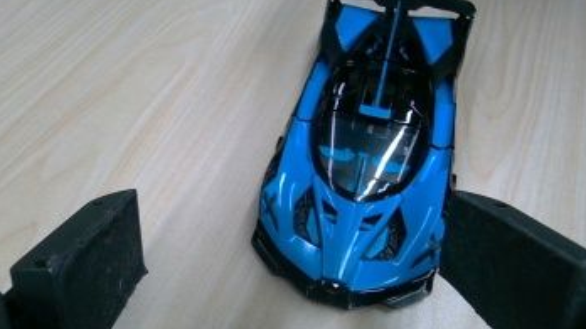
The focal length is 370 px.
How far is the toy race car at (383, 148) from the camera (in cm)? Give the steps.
True size ≈ 6.0 cm
Opposite edges: (287, 133), (451, 160)
Size in the image = √((451 - 287)² + (160 - 133)²) = 166 px
Distance from the camera = focal length · true size / size in the image = 370 · 6.0 / 166 = 13.4 cm
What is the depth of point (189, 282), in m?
0.140
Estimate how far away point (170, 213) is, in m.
0.157
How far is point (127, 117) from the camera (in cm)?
18.8
